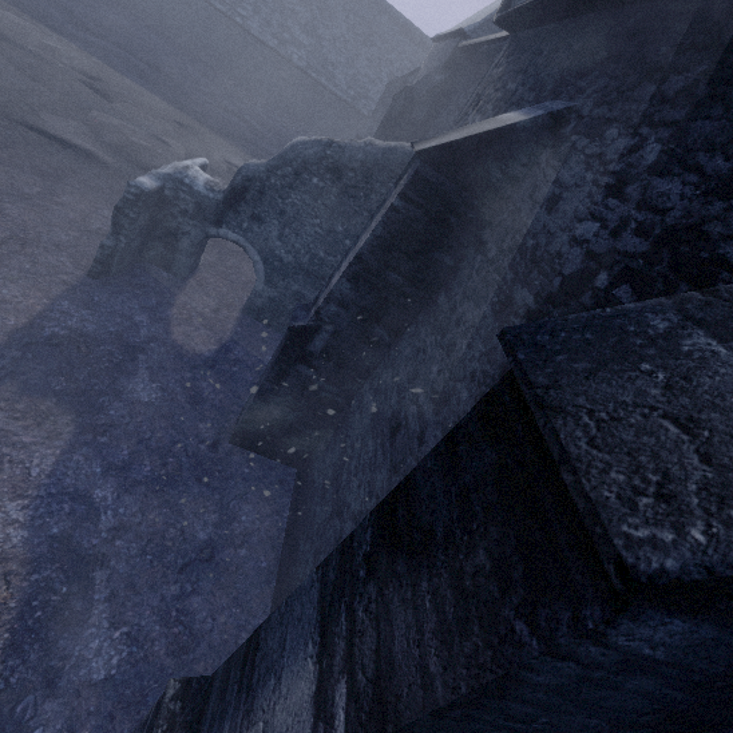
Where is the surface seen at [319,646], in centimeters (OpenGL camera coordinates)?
(-15, -91, -143)

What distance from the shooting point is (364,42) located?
27924 millimetres

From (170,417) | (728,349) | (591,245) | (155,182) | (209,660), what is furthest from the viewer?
(155,182)

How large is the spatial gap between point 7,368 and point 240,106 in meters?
22.0

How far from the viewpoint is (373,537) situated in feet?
4.68

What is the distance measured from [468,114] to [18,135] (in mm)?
9455

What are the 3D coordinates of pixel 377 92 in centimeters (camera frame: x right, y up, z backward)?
(81, 1814, -2780)

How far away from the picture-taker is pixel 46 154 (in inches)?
373

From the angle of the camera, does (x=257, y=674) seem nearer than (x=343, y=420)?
Yes

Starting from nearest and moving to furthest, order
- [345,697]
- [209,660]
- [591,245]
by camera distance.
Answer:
[345,697] < [591,245] < [209,660]

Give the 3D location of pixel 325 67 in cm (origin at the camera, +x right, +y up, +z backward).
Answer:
(-251, 1884, -2657)

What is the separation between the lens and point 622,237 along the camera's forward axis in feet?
8.39

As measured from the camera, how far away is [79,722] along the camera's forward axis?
12.2 feet

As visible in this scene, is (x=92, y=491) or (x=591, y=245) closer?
(x=591, y=245)

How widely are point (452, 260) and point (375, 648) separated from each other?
4.25 meters

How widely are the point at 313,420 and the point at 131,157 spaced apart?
390 inches

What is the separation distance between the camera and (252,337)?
8.70 m

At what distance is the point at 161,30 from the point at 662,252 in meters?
32.8

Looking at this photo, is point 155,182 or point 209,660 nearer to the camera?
point 209,660

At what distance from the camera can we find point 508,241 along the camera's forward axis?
3.88 metres

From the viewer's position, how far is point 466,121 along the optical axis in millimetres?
7285

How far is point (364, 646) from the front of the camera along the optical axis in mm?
1204

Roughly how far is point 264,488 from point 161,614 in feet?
6.54
